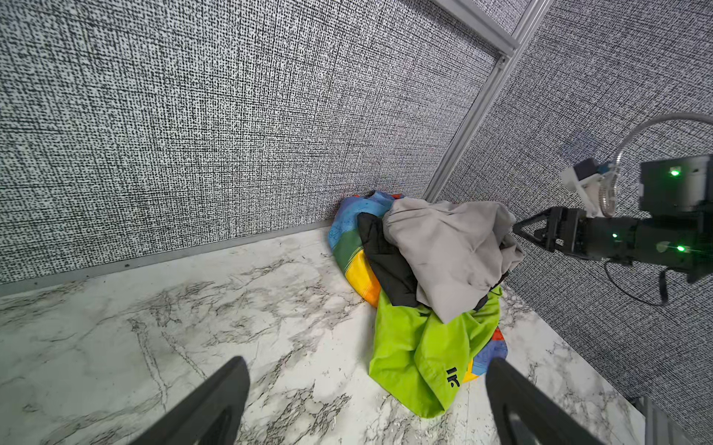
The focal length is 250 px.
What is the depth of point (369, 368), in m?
0.392
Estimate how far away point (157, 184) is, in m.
0.385
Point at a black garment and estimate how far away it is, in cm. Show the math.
Position in the image: (390, 266)
Endpoints: (360, 213), (413, 307)
Size in pixels = sqrt((413 - 360)**2 + (307 - 213)**2) = 108 px
Physical size ~ 21.6 cm
Depth = focal length * physical size / size in pixels = 250 * 21.6 / 108 = 50.0 cm
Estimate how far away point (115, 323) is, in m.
0.328
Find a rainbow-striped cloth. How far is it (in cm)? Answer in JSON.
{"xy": [345, 241], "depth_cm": 52.6}
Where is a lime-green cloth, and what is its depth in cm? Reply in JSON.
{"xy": [419, 346], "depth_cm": 43.3}
